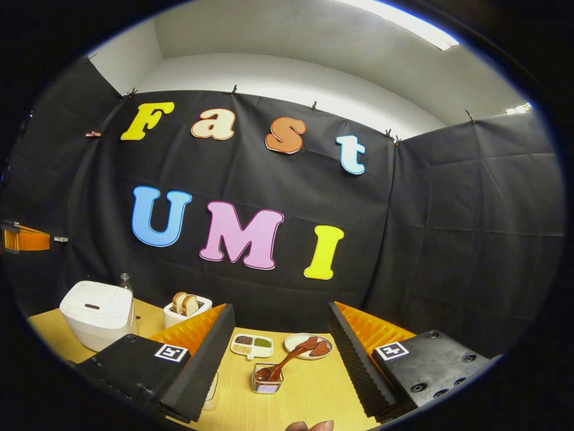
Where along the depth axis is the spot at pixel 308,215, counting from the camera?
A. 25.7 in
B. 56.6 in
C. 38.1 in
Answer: C.
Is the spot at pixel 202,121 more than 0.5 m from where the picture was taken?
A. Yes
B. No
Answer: A.
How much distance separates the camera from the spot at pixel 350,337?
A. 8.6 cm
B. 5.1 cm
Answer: A.
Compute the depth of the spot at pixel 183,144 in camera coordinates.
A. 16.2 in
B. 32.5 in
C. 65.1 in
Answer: B.
